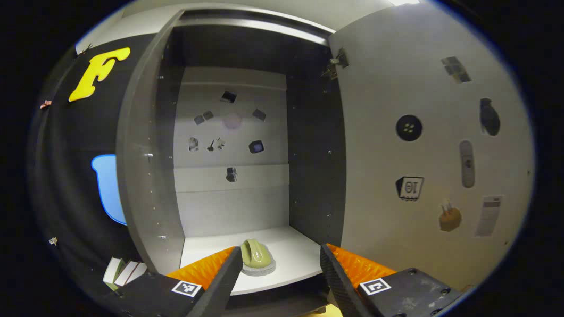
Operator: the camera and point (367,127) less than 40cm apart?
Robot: Yes.
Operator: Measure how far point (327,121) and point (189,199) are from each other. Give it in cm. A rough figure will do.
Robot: 44
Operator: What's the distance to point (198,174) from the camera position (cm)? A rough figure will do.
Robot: 44
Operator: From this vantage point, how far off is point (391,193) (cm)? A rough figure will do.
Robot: 22
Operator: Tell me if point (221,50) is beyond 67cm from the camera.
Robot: No.
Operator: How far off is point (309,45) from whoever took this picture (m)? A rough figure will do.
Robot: 0.34
